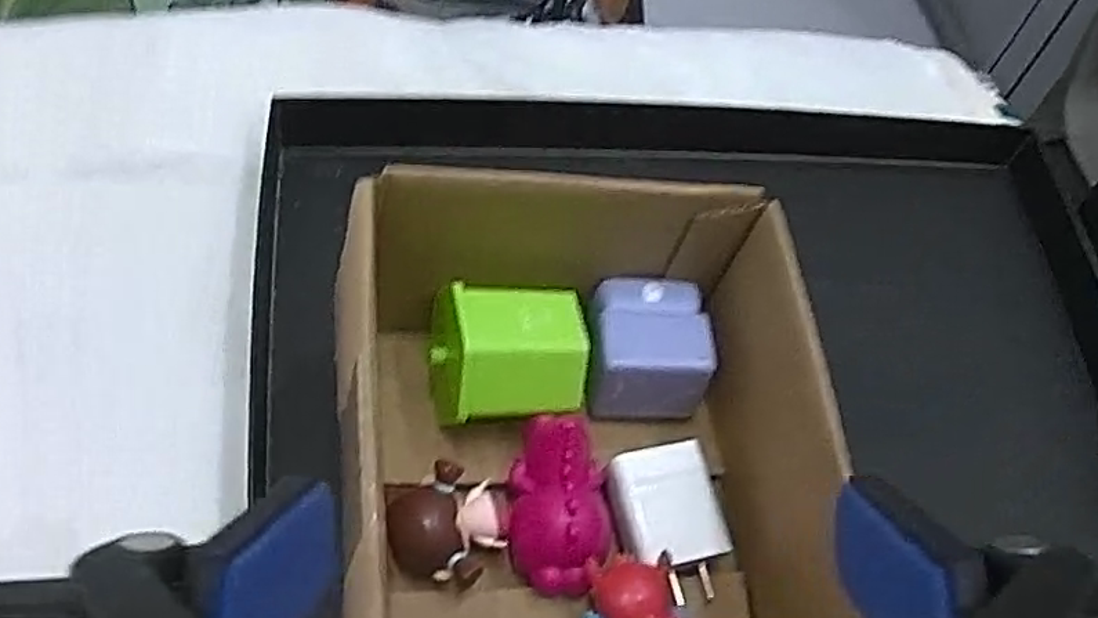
In standard image coordinates, is the x value of the cardboard box seen at [814, 405] greater than half the image width?
Options: no | yes
yes
In image coordinates where y increases downward, which object has the bigger y value: the green cube seen at [510, 353] or the white charger seen at [669, 502]?
Options: the green cube | the white charger
the white charger
Mirror this picture across its vertical midline: is the black tray seen at [959, 295] now left or right of centre?
Options: left | right
left
